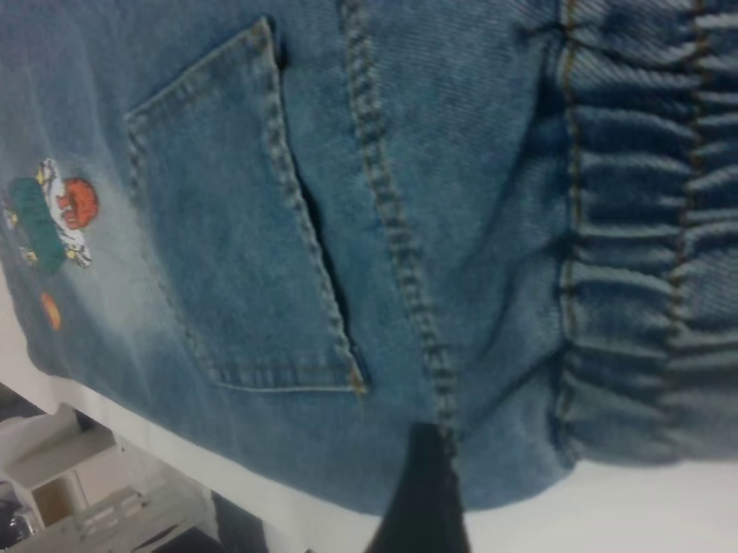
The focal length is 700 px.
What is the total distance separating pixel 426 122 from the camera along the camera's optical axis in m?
0.171

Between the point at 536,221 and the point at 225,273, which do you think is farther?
the point at 225,273

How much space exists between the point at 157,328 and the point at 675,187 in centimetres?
26.6

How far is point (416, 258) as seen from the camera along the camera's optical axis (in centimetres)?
19.1

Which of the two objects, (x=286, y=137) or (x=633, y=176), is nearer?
(x=633, y=176)

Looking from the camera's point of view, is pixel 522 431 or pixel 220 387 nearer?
pixel 522 431

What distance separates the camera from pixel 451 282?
184 millimetres

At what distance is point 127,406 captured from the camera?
0.415m

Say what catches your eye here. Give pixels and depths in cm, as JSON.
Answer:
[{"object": "waistband", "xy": [646, 288], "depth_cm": 14.5}, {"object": "pants", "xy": [231, 230], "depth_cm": 26.1}]

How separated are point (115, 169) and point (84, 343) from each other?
0.155m

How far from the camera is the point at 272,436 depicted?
0.293 meters

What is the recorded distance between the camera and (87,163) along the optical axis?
13.29 inches

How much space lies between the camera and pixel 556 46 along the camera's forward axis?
13.9cm

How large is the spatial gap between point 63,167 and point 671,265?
12.30 inches

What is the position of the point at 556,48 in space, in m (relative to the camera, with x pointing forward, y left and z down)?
(0.140, -0.038, -0.046)

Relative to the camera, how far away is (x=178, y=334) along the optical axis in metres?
0.328

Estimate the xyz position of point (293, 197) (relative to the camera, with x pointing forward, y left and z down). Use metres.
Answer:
(0.225, 0.022, -0.027)

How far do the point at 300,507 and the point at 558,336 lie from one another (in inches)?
7.03
